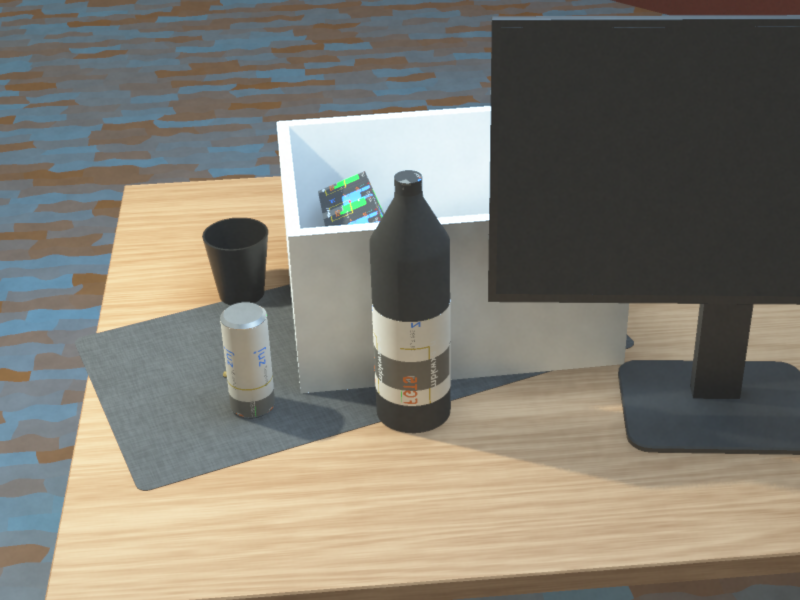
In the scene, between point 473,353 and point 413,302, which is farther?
point 473,353

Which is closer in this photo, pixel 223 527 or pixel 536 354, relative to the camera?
pixel 223 527

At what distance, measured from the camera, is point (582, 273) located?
4.810ft

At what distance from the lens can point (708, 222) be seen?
56.02 inches

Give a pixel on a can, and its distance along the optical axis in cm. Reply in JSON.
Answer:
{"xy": [248, 359], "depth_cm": 151.6}

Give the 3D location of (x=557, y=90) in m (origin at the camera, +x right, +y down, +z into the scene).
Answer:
(0.160, -0.213, 1.349)

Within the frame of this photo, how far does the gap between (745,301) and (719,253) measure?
72 millimetres

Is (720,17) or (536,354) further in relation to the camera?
(536,354)

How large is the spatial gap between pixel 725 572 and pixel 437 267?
436mm

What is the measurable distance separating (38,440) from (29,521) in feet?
0.838

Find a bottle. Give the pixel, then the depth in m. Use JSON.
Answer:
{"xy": [411, 311], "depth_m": 1.444}

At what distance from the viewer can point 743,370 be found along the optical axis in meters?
1.538

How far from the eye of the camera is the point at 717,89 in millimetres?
1339

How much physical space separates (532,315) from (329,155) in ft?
1.213

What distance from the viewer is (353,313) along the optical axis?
1552 mm

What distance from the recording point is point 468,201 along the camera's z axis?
1.819 m

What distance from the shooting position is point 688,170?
54.74 inches

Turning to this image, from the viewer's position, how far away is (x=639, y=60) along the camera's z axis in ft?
4.353

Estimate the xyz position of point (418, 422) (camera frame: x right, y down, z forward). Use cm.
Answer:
(2.1, 14.1, 152.8)
